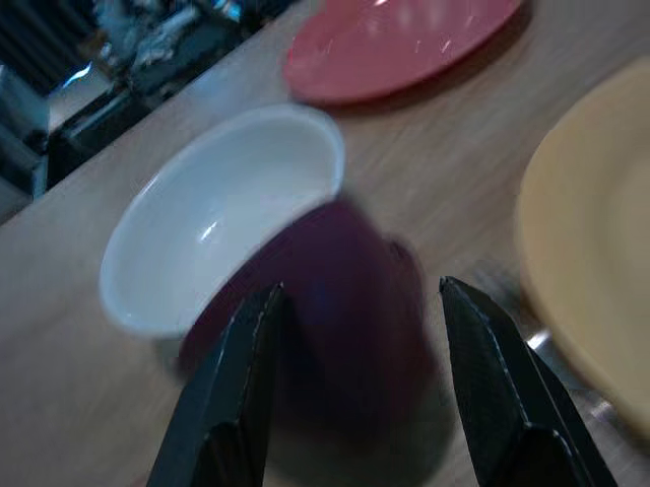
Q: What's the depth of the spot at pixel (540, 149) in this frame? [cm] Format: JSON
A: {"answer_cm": 20.4}
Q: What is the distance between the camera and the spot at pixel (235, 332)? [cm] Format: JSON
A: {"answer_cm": 8.4}
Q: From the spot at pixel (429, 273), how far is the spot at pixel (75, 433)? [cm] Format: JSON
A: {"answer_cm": 23.4}
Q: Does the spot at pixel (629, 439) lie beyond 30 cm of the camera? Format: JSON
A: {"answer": false}
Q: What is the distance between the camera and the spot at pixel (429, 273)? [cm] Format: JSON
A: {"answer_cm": 21.4}
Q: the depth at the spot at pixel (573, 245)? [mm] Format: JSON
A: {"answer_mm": 177}
